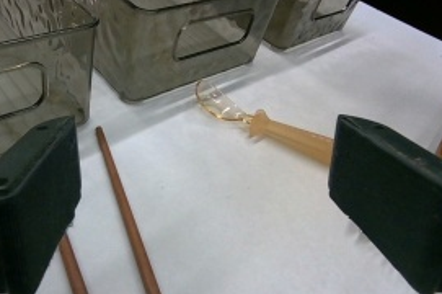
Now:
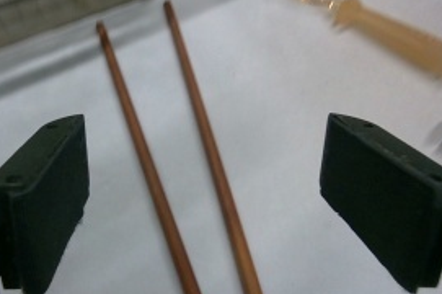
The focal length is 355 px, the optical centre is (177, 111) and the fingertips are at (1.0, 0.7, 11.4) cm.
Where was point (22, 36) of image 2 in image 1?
out of view
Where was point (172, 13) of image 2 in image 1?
[102, 137]
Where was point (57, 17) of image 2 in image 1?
out of view
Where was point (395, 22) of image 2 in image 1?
[299, 129]
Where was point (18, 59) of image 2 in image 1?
out of view
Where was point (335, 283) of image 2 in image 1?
out of view
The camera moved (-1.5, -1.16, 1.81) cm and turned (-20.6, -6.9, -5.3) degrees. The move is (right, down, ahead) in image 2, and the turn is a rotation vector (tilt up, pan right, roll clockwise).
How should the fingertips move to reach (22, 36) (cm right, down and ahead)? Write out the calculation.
Same point in image 1: out of view, so can't triangulate
Depth ≈ 18.0 cm
Right of the camera = (x - centre x) · depth / focal length = (22 - 177) · 18.0 / 355 = -7.9 cm
Down from the camera = (y - centre y) · depth / focal length = (36 - 111) · 18.0 / 355 = -3.8 cm
Offset = (right, down, depth) - fingertips = (-7.9, -3.8, 18.0) - (1.0, 0.7, 11.4) = (-8.9, -4.5, 6.6) cm
Between the fingers? no
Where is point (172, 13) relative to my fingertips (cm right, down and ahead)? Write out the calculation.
Same point in image 1: (102, 137)
Lens distortion: small
With the camera's turn undone = (102, 137) rotated by (20.6, 6.9, 5.3) degrees = (148, 2)
Disparity in x = 148 - 172 = -24 px
Pixels from centre = 148 - 177 = -29 px
Depth = (focal length · move right - pixels from centre · move ahead) / disparity = (355 · (-1.5) - (-29) · 1.81) / (-24) = (-532.5 - (-52.49)) / (-24) = -480.01 / (-24) = 20.0 cm
Right of the camera = (x - centre x) · depth / focal length = (172 - 177) · 20.0 / 355 = -0.3 cm
Down from the camera = (y - centre y) · depth / focal length = (13 - 111) · 20.0 / 355 = -5.5 cm
Offset = (right, down, depth) - fingertips = (-0.3, -5.5, 20.0) - (1.0, 0.7, 11.4) = (-1.3, -6.2, 8.6) cm
Between the fingers? no
